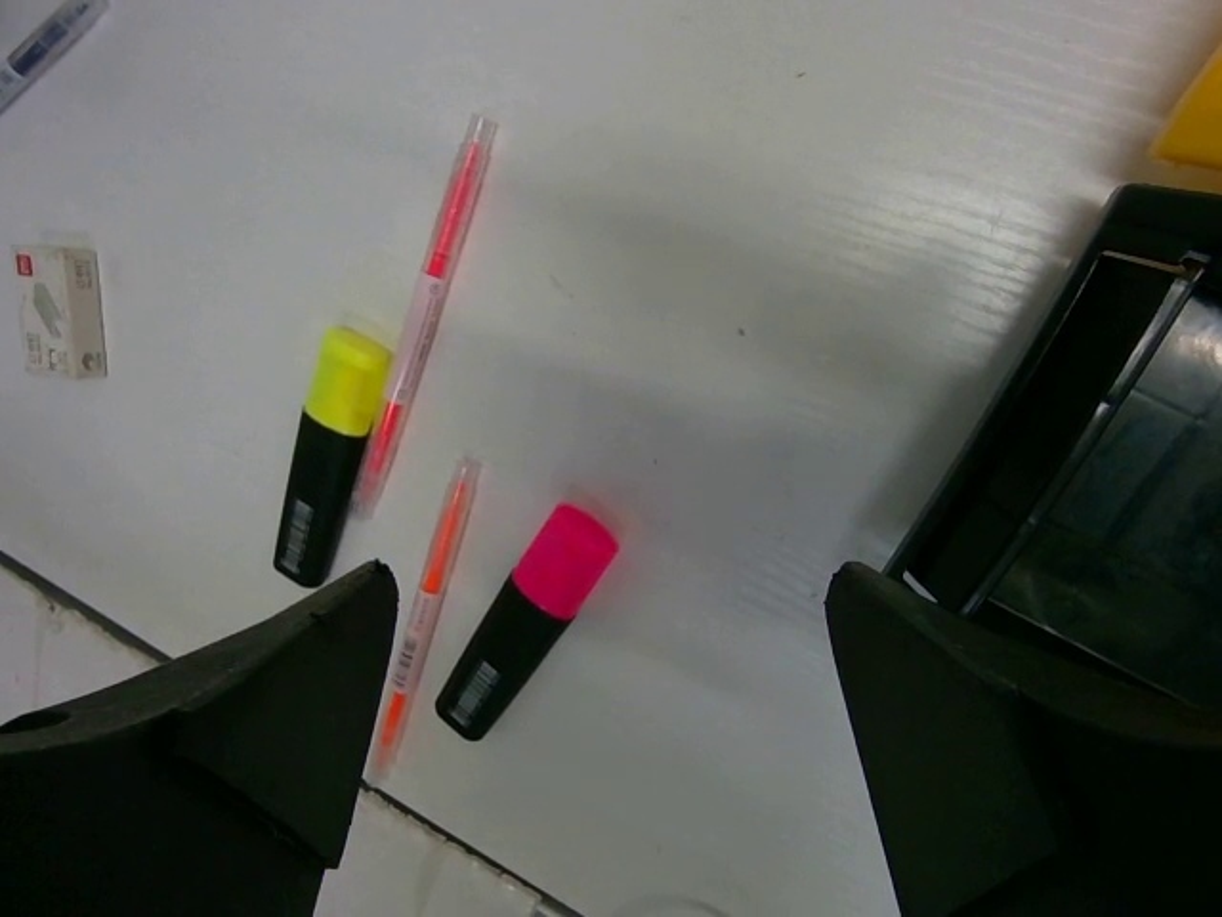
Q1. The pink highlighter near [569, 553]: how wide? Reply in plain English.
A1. The pink highlighter near [569, 553] is approximately 26 millimetres in width.

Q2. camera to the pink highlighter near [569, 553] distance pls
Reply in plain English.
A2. From the viewpoint of this photo, the pink highlighter near [569, 553] is 251 millimetres away.

